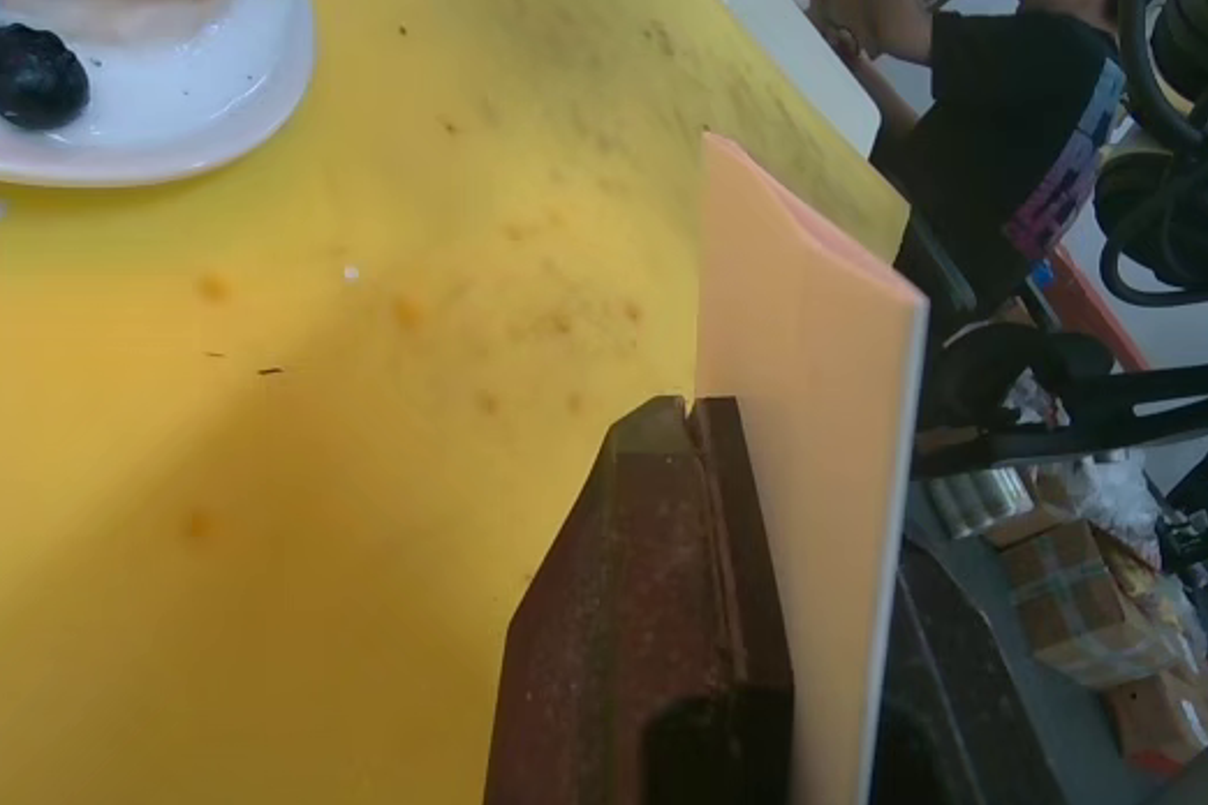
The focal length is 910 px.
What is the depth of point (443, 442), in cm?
16.2
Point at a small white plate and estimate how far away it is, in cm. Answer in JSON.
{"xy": [177, 109], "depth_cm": 14.1}
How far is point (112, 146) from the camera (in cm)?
13.0
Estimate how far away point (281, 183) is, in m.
0.165
